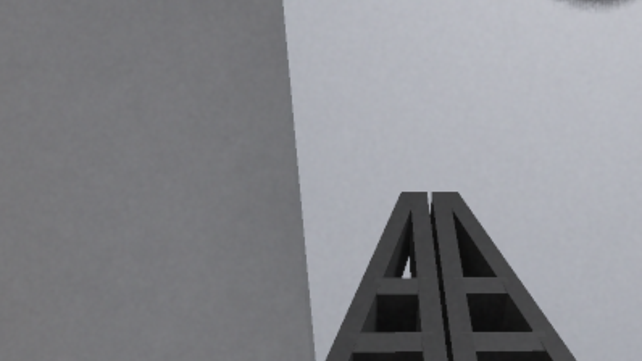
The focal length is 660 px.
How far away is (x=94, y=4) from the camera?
4.103 ft

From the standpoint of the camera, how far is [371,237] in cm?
24.4

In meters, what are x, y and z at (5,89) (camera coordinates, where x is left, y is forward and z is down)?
(0.566, 1.230, -0.166)

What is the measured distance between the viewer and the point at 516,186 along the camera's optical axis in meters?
0.244

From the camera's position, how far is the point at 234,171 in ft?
3.876

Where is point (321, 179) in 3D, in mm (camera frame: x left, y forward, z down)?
(0, 249, 0)

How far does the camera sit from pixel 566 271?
238 millimetres

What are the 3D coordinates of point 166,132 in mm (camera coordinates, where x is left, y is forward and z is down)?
(274, 1200, -86)

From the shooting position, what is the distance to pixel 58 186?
1194mm

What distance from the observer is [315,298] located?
24.1cm

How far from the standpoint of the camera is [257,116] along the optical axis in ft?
3.926

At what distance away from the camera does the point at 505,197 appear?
0.800ft
